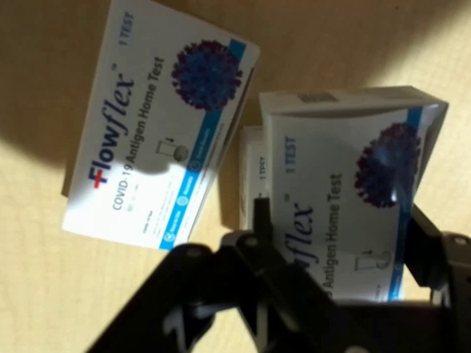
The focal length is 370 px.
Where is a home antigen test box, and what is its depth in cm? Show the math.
Location: (174, 72)
Edges: (87, 110), (228, 142)
Apparent size = sqrt((228 - 87)**2 + (142 - 110)**2) = 145 px
Physical size ~ 6.6 cm
Distance from the camera = focal length * physical size / apparent size = 370 * 6.6 / 145 = 16.8 cm
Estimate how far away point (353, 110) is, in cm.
13.1
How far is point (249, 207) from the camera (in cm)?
20.7
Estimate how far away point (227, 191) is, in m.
0.232
